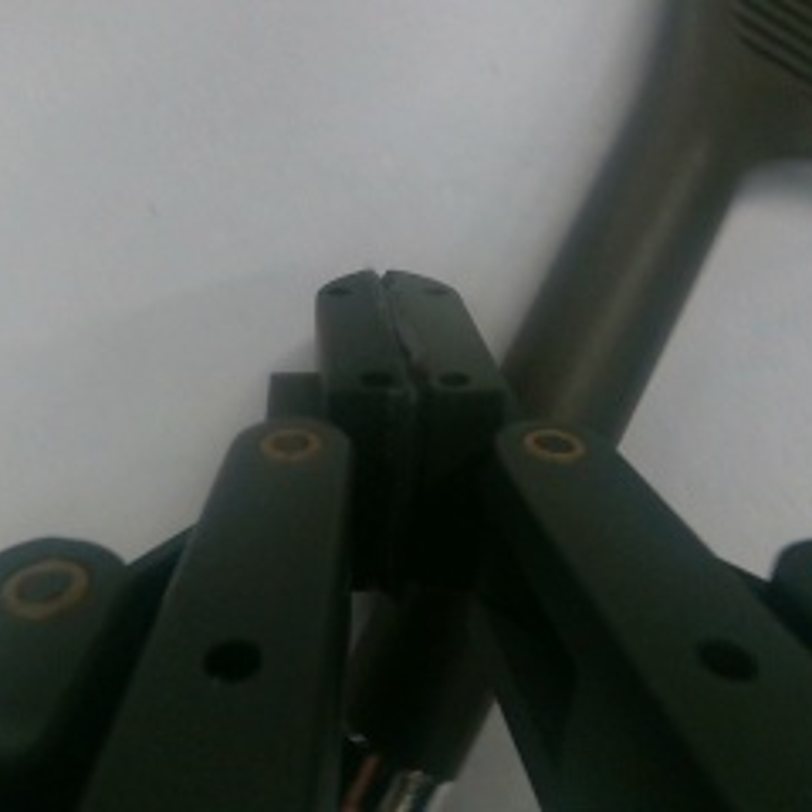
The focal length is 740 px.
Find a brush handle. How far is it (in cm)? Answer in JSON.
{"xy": [617, 285], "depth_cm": 10.1}
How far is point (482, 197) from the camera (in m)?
0.112
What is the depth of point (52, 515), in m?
0.108
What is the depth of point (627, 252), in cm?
10.6
